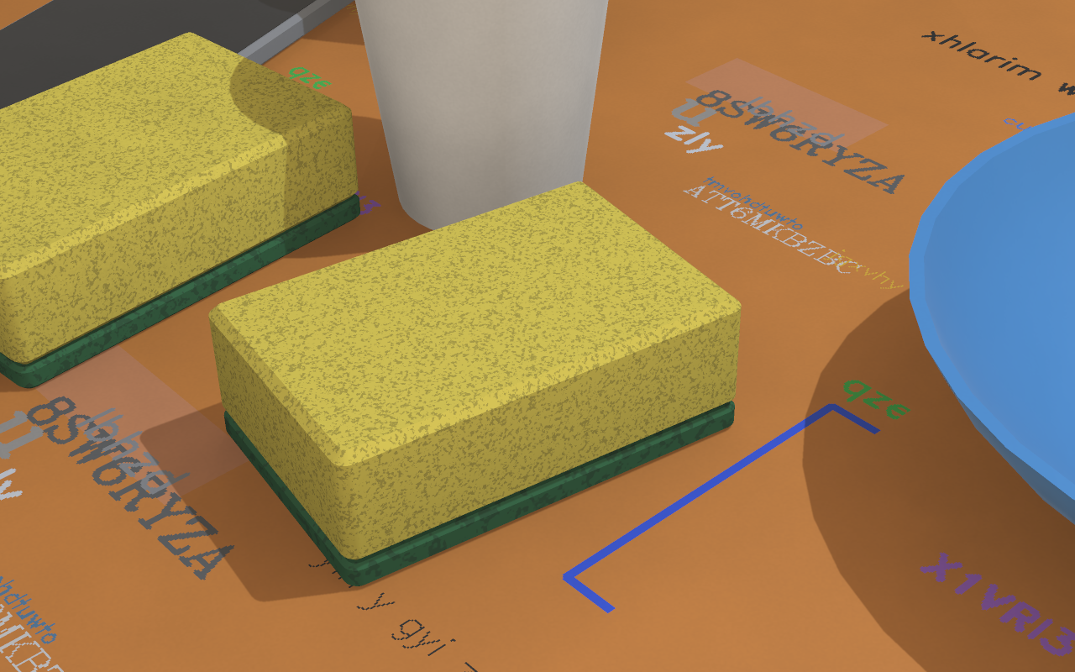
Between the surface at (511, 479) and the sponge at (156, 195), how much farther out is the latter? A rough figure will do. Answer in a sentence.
Measured from the camera, the sponge at (156, 195) sits behind the surface at (511, 479) by 2 in.

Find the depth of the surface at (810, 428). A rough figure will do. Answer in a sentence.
The distance between the lens and the surface at (810, 428) is 15 in.

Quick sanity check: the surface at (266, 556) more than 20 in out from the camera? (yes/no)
no

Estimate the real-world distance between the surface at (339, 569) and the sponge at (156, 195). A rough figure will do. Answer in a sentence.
The direct distance between the surface at (339, 569) and the sponge at (156, 195) works out to 4 in.

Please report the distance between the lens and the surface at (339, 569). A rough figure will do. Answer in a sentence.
From the lens, the surface at (339, 569) is about 13 in away.

